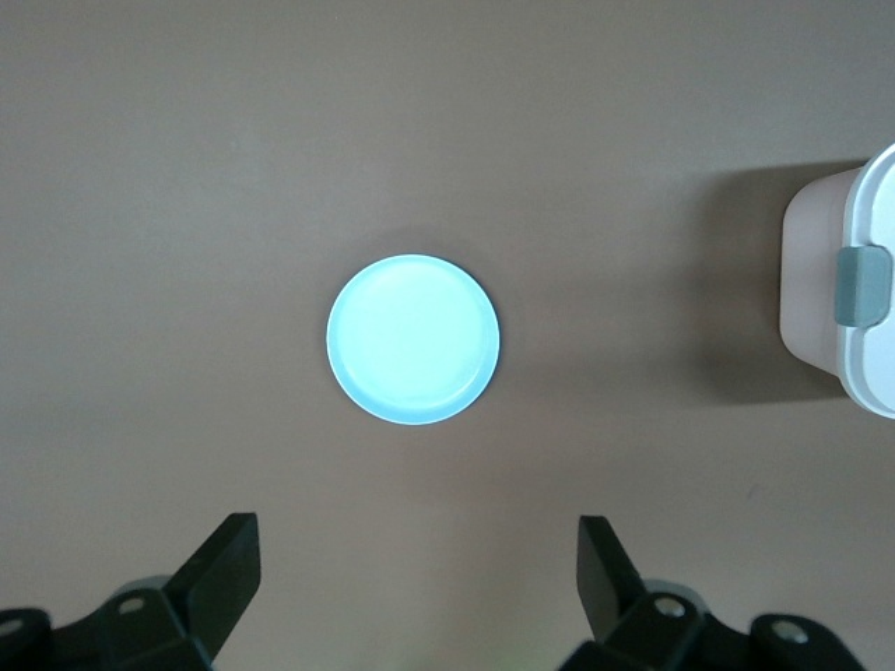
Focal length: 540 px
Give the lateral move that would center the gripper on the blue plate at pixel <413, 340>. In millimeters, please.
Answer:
left: 33 mm
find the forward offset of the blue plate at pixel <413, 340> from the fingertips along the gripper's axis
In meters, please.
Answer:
0.438 m
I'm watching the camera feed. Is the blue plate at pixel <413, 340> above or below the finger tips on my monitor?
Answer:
above
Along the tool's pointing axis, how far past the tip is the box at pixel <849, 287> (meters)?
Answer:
0.282 m
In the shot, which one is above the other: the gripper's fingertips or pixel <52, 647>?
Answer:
the gripper's fingertips
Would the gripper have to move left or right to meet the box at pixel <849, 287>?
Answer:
right
